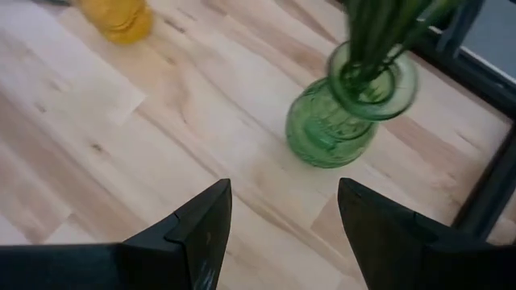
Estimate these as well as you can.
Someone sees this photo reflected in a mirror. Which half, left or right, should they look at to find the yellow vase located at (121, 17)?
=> right
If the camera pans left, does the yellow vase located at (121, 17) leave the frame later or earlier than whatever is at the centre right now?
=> later
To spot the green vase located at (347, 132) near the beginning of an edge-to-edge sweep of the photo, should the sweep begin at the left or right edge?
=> right
